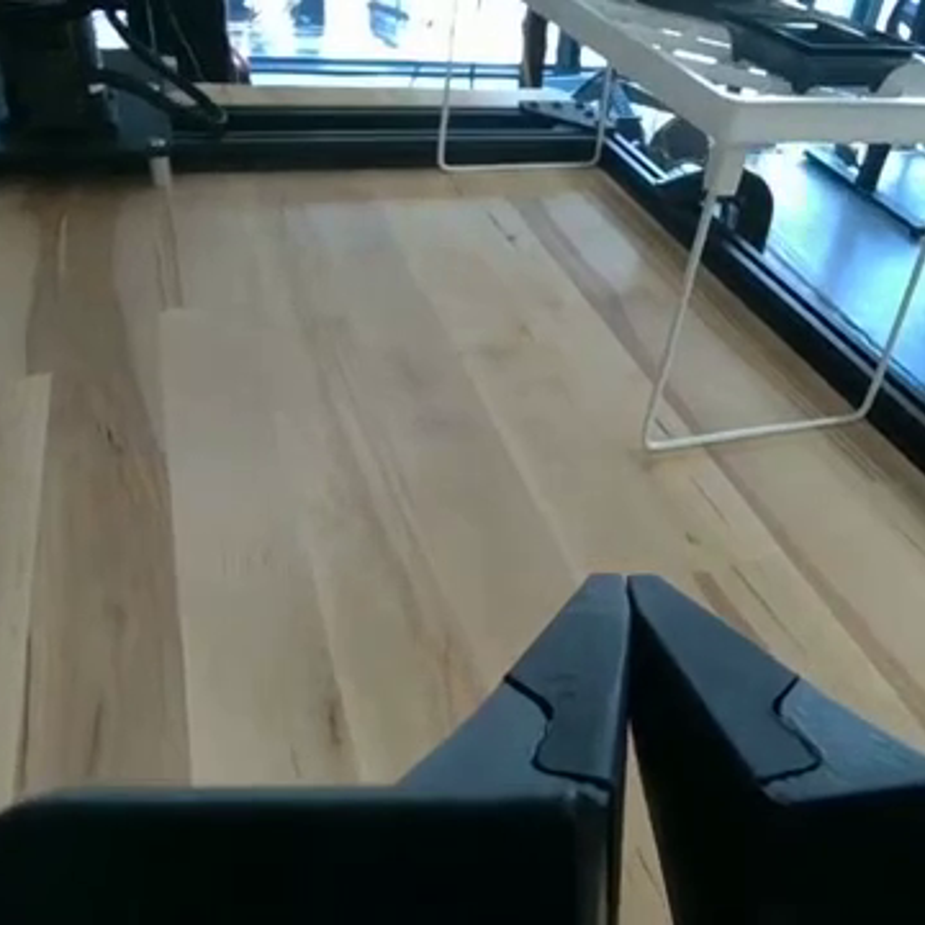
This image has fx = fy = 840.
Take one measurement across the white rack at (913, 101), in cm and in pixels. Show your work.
Physical size ~ 16.3 cm
Edges: (650, 450), (766, 72)
Size in the image = sqrt((766 - 650)**2 + (450 - 72)**2) = 395 px
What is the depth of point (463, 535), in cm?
31.8
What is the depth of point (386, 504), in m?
0.325
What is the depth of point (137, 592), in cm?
27.6
